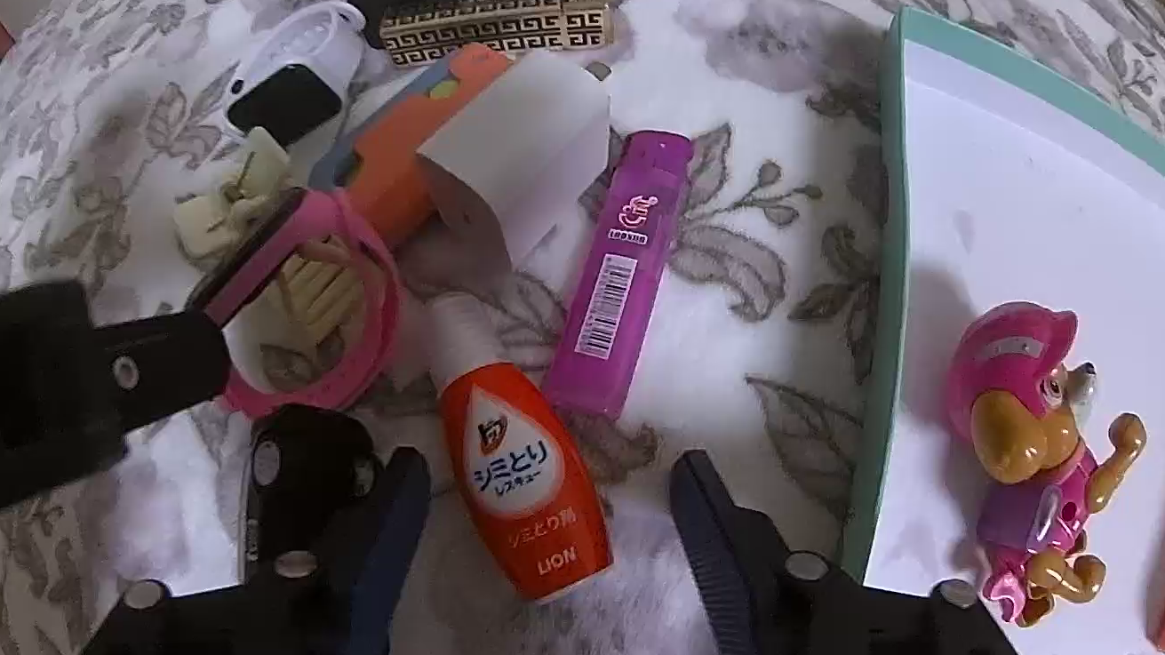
Input: Can I get the width of the purple lighter? Roughly is fine.
Output: 0.02 m.
Input: how far between the white watch @ (296, 81) and the black toy car @ (305, 463)
A: 0.12 m B: 0.06 m
Output: A: 0.12 m
Input: Which is closer to the camera if you compare the gold patterned bar and the teal-rimmed white tray?
A: the gold patterned bar B: the teal-rimmed white tray
Output: B: the teal-rimmed white tray
Input: Camera distance of the pink watch @ (323, 303)?
A: 0.08 m B: 0.15 m C: 0.04 m
Output: B: 0.15 m
Input: Which one is closer up, the orange LION bottle or the white watch @ (296, 81)?
A: the white watch B: the orange LION bottle
Output: B: the orange LION bottle
Input: Compute the norm of the vector from the teal-rimmed white tray @ (900, 187) to the white block @ (527, 152).
A: 0.09 m B: 0.04 m
Output: A: 0.09 m
